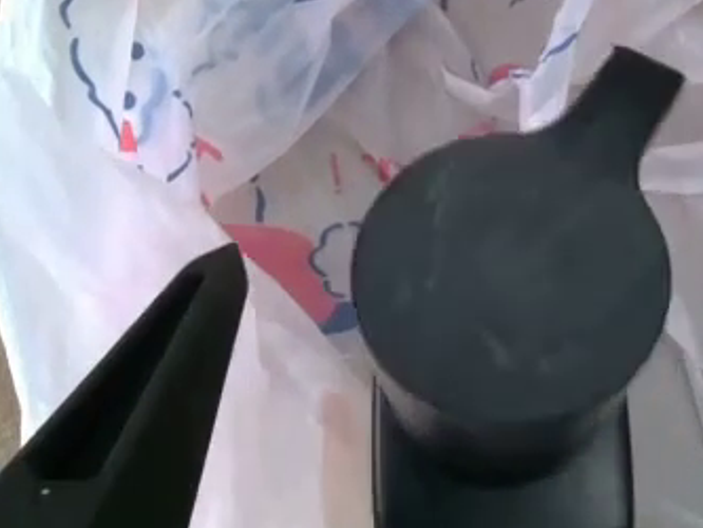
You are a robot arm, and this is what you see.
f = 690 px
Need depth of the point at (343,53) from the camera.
19.6 cm.

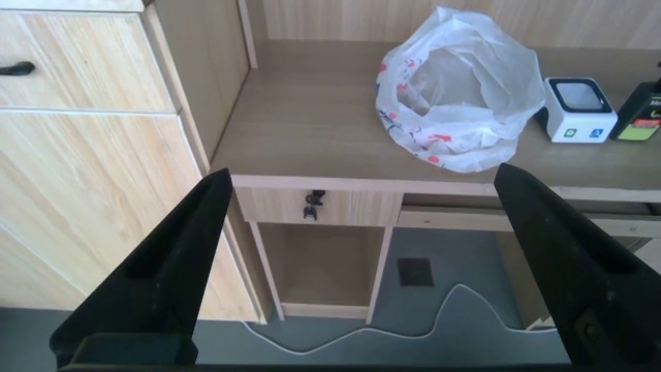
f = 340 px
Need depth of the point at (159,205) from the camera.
59.4 cm.

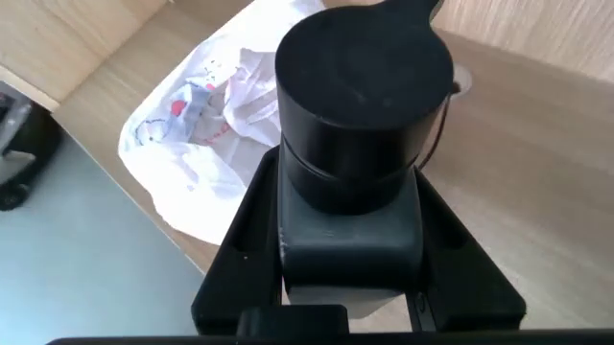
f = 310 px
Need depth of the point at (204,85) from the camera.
44.4 cm.

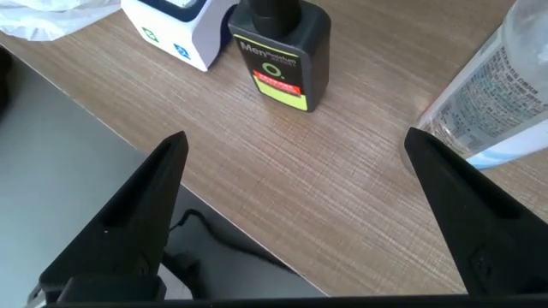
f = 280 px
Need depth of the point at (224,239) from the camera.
97.1 cm.

